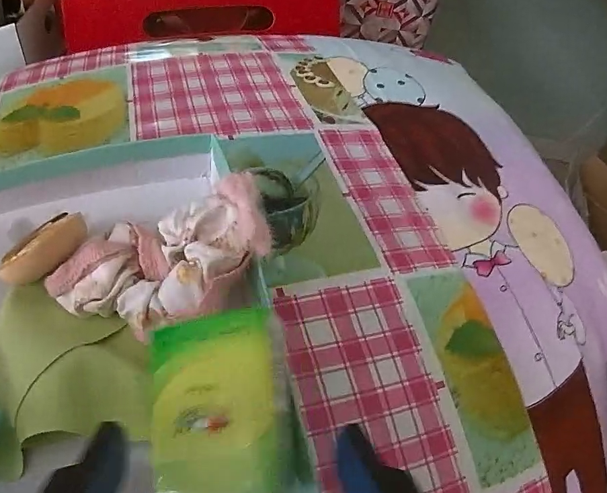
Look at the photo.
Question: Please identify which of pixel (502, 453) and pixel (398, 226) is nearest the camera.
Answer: Pixel (502, 453).

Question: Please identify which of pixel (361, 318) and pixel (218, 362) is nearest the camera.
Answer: Pixel (218, 362).

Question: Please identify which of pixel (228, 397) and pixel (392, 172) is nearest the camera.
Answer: Pixel (228, 397).

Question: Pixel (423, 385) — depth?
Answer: 181 millimeters.

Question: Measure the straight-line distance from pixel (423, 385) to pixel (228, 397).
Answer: 107 millimeters.

